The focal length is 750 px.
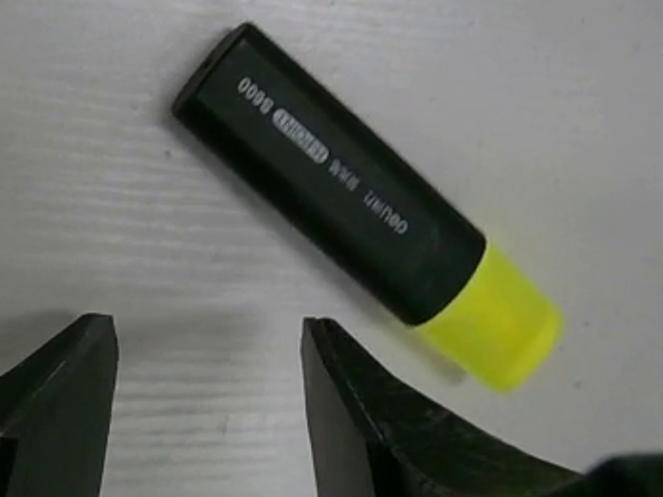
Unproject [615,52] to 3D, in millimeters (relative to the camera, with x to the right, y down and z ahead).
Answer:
(69, -48, 194)

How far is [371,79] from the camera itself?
0.167 m

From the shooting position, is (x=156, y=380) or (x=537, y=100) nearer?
(x=156, y=380)

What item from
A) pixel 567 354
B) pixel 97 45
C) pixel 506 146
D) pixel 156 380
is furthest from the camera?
pixel 567 354

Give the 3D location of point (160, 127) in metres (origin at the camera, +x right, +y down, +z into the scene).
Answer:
(-0.035, -0.024, 0.149)

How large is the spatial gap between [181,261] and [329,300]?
0.122 feet

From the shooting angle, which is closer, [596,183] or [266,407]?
[266,407]

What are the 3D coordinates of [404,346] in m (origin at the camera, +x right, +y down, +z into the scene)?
(0.017, 0.024, 0.188)

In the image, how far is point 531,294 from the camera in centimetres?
18.3

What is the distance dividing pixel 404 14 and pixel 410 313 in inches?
2.57

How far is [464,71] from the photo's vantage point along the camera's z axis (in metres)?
0.176

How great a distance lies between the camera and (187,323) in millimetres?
162

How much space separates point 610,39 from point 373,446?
0.145 metres

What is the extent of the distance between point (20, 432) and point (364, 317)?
10.7 centimetres

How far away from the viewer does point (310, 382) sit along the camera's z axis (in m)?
0.131

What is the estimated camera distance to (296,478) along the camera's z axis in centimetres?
18.5

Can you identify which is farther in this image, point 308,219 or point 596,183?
point 596,183

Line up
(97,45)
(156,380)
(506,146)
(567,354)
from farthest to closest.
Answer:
(567,354) → (506,146) → (156,380) → (97,45)

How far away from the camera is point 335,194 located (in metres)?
0.153

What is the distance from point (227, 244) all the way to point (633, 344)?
0.125 metres

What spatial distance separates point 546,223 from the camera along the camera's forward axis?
198 millimetres

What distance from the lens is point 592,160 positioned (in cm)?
19.9

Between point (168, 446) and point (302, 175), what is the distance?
0.227 feet
